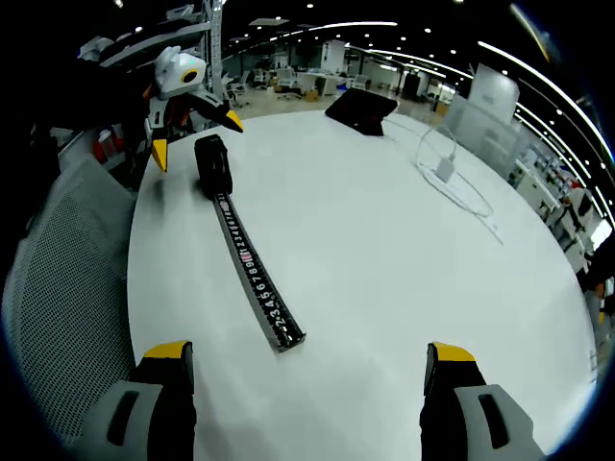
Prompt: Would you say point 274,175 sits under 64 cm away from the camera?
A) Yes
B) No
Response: A)

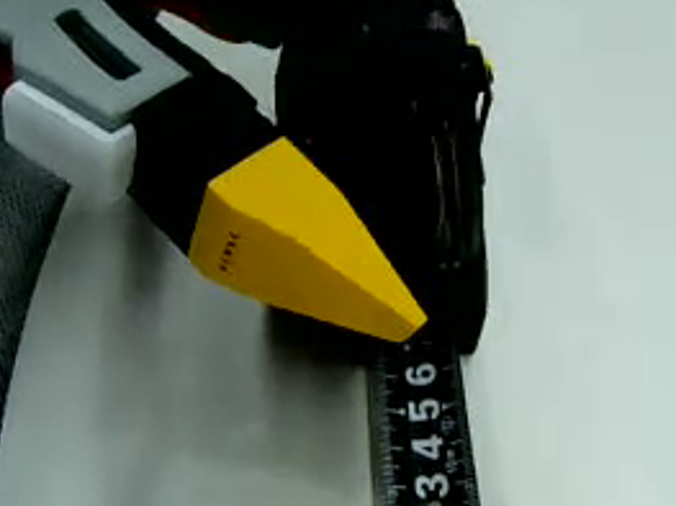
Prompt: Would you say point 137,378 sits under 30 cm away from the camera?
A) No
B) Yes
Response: B)

